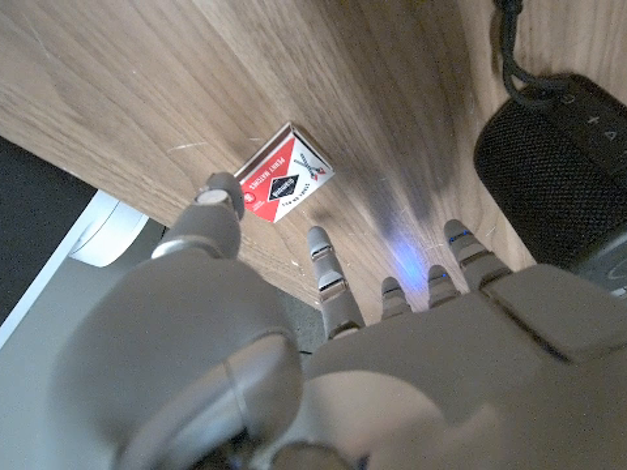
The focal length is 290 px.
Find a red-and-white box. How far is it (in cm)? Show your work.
Position in the image: (288, 170)
Opposite edges: (258, 151), (301, 200)
Span in pixels = sqrt((301 - 258)**2 + (200 - 151)**2) = 65 px
True span ~ 3.5 cm
Depth = focal length * true span / span in pixels = 290 * 3.5 / 65 = 15.6 cm
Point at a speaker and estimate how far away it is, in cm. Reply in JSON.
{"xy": [613, 201], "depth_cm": 12.4}
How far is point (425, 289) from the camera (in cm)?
34.4
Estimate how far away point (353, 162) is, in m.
0.18
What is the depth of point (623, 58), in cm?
17.3
